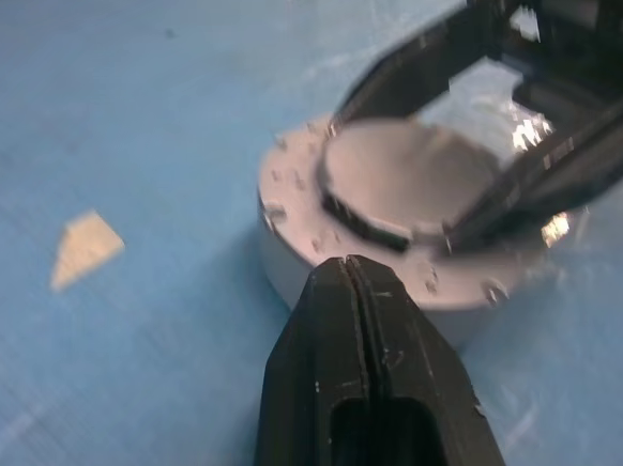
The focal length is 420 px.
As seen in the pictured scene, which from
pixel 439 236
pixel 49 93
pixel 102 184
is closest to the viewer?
pixel 439 236

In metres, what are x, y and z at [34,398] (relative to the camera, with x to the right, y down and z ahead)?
(-0.079, 0.047, 0.116)

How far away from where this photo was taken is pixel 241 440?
0.115m

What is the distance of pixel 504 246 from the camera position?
11.8 centimetres

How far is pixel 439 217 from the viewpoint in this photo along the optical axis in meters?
0.119

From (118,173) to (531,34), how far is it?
0.571 ft

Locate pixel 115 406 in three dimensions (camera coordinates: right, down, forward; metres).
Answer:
(-0.056, 0.050, 0.117)

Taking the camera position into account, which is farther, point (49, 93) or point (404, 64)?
point (49, 93)

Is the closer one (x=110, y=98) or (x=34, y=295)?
(x=34, y=295)

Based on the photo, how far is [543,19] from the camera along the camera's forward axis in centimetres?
13.5

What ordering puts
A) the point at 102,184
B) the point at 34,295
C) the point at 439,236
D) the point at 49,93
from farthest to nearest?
the point at 49,93, the point at 102,184, the point at 34,295, the point at 439,236

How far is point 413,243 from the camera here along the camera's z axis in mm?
115

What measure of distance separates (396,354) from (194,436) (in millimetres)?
77

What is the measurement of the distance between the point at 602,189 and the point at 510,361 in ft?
0.210

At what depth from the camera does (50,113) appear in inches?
8.35

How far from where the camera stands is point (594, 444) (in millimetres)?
124

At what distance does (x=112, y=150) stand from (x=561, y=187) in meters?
0.184

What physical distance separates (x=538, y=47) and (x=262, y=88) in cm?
15.3

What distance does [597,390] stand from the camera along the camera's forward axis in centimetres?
13.6

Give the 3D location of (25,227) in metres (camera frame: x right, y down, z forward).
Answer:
(-0.111, -0.002, 0.159)

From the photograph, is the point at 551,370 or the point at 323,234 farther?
the point at 551,370

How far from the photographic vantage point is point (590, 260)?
0.179 meters

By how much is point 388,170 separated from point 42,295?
0.122 meters
